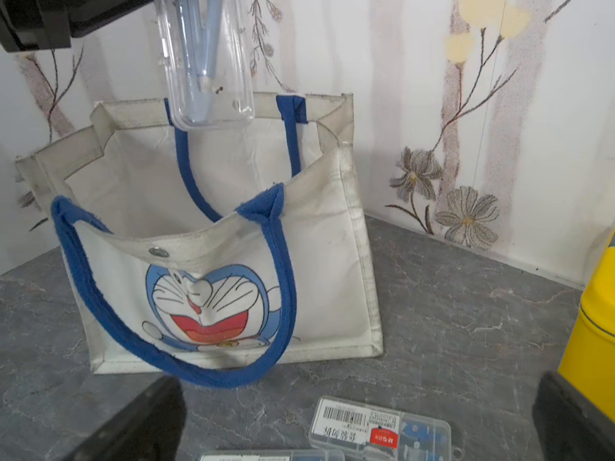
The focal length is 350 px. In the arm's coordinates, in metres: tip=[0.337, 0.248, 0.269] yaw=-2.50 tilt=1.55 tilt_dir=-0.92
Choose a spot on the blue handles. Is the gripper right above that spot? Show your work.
Blue handles: pixel (192, 176)
Where the gripper would land: below the image
Error right in the image ≈ -0.204 m
Error up in the image ≈ 0.328 m
Image right, in the arm's axes = (cos(yaw), sin(yaw)) = (cos(-2.50), sin(-2.50)) = (-0.801, -0.598)
Image up, in the arm's axes = (-sin(yaw), cos(yaw)) = (0.598, -0.801)
Move = error right · image right + error up · image up = -0.204 · (-0.801, -0.598) + 0.328 · (0.598, -0.801) = (0.360, -0.141) m
Target = tip + move = (0.337, 0.248) + (0.360, -0.141) = (0.697, 0.107) m
Length of the move = √(0.360² + (-0.141)²) = 0.387 m
Lined up (within 0.02 m)? 0.387 ≥ 0.02, so no
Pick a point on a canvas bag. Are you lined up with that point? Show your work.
Canvas bag: pixel (333, 272)
Where the gripper would land: below the image
Error right in the image ≈ -0.025 m
Error up in the image ≈ 0.204 m
Image right, in the arm's axes = (cos(yaw), sin(yaw)) = (cos(-2.50), sin(-2.50)) = (-0.801, -0.598)
Image up, in the arm's axes = (-sin(yaw), cos(yaw)) = (0.598, -0.801)
Move = error right · image right + error up · image up = -0.025 · (-0.801, -0.598) + 0.204 · (0.598, -0.801) = (0.142, -0.148) m
Target = tip + move = (0.337, 0.248) + (0.142, -0.148) = (0.479, 0.100) m
Length of the move = √(0.142² + (-0.148)²) = 0.205 m
Lined up (within 0.02 m)? 0.205 ≥ 0.02, so no
